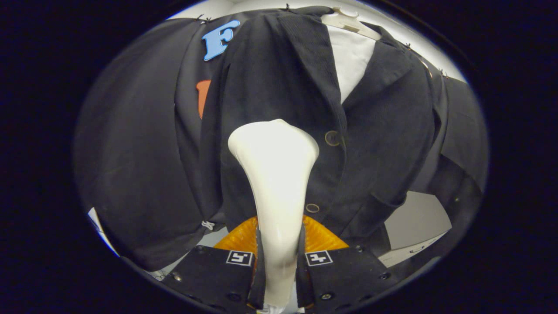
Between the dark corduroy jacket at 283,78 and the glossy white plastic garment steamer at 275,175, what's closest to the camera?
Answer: the glossy white plastic garment steamer
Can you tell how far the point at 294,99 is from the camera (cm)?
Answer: 15.7 centimeters
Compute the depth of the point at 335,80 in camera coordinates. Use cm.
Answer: 13.1 centimeters
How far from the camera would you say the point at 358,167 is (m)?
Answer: 0.183 meters
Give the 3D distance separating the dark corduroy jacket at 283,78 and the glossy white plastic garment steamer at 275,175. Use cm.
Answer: 13.7 centimeters
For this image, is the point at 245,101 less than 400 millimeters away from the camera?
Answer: yes
